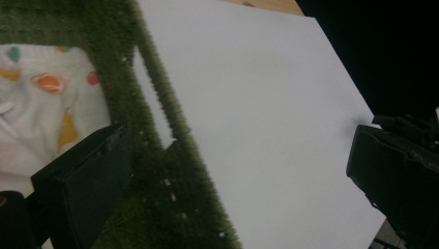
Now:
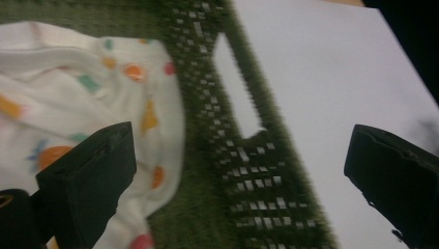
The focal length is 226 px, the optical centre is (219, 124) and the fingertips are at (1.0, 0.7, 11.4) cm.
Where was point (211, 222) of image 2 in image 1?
[141, 238]
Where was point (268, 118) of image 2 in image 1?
[176, 129]
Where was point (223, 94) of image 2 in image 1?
[143, 105]
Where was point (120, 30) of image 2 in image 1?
[34, 36]
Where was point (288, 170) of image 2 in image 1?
[196, 181]
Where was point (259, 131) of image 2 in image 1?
[172, 142]
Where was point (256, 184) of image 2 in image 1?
[177, 195]
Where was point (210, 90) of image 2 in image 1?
[133, 101]
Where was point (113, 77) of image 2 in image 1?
[20, 89]
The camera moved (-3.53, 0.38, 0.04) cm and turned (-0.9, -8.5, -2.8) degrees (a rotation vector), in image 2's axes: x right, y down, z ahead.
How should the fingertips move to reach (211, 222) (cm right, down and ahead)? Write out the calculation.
Match in image 1: (141, 238)
Lens distortion: small
Corrected for the turn = (141, 238) rotated by (0.9, 8.5, 2.8) degrees = (172, 226)
Disparity in x = 172 - 211 = -39 px
Pixels from centre = 172 - 219 = -47 px
Depth = (focal length * move right - pixels from centre * move ahead) / disparity = (226 * (-3.53) - (-47) * 0.04) / (-39) = (-797.78 - (-1.88)) / (-39) = -795.9 / (-39) = 20.4 cm
Right of the camera = (x - centre x) * depth / focal length = (211 - 219) * 20.4 / 226 = -0.7 cm
Down from the camera = (y - centre y) * depth / focal length = (222 - 124) * 20.4 / 226 = 8.8 cm
Offset = (right, down, depth) - fingertips = (-0.7, 8.8, 20.4) - (1.0, 0.7, 11.4) = (-1.7, 8.1, 9.0) cm
If I closed now, would that point be between the fingertips? no
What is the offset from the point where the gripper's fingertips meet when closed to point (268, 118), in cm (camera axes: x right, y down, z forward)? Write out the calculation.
Match in image 1: (176, 129)
Lens distortion: small
Corrected for the turn = (176, 129) rotated by (0.9, 8.5, 2.8) degrees = (210, 124)
Disparity in x = 210 - 268 = -58 px
Pixels from centre = 210 - 219 = -9 px
Depth = (focal length * move right - pixels from centre * move ahead) / disparity = (226 * (-3.53) - (-9) * 0.04) / (-58) = (-797.78 - (-0.36)) / (-58) = -797.42 / (-58) = 13.7 cm
Right of the camera = (x - centre x) * depth / focal length = (268 - 219) * 13.7 / 226 = 3.0 cm
Down from the camera = (y - centre y) * depth / focal length = (118 - 124) * 13.7 / 226 = -0.4 cm
Offset = (right, down, depth) - fingertips = (3.0, -0.4, 13.7) - (1.0, 0.7, 11.4) = (2.0, -1.1, 2.3) cm
If I closed now, would that point be between the fingertips? no
